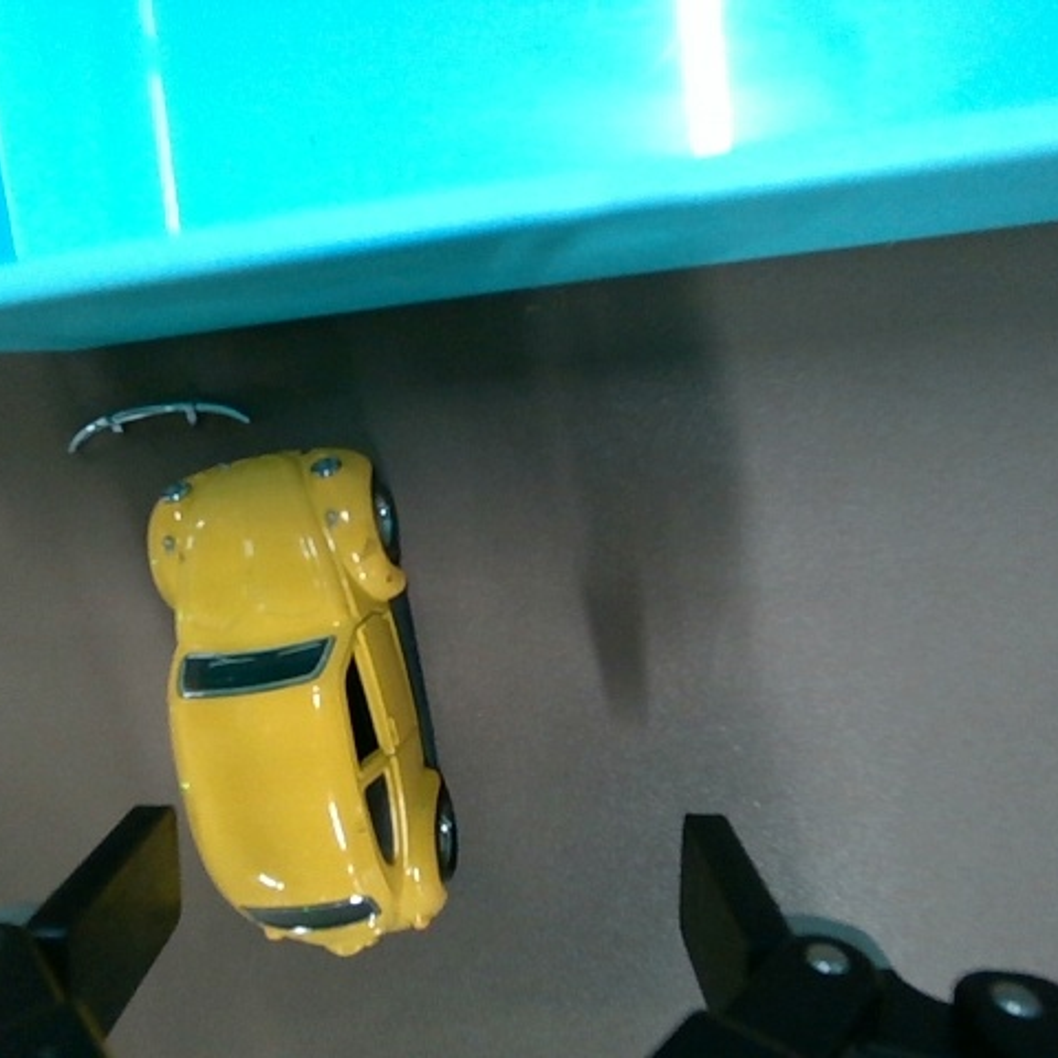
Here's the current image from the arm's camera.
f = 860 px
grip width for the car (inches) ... 2
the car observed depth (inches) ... 6
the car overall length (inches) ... 4
